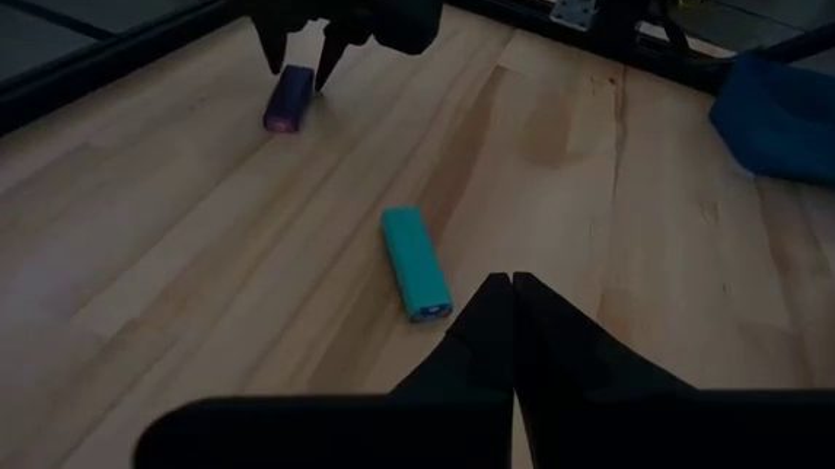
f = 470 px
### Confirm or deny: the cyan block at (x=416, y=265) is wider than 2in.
No

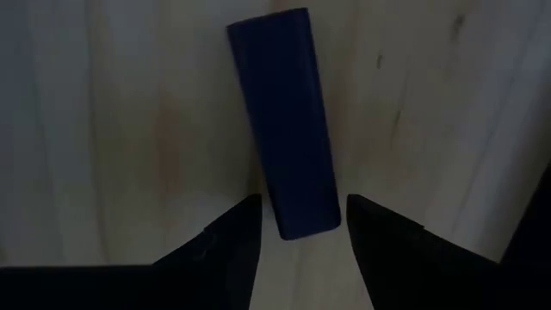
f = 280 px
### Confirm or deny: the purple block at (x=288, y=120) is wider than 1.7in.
No

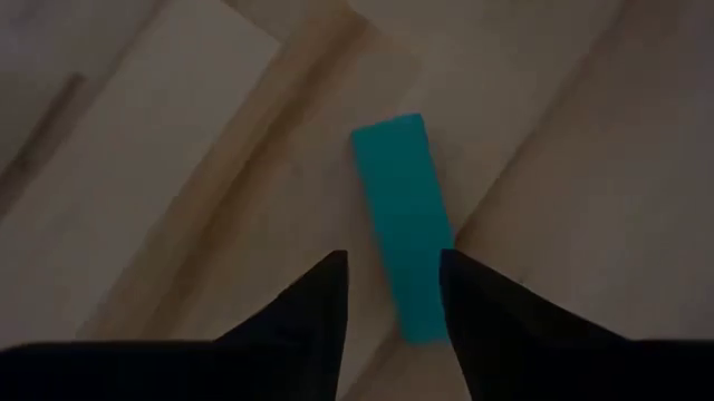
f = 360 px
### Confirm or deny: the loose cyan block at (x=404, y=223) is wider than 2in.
No

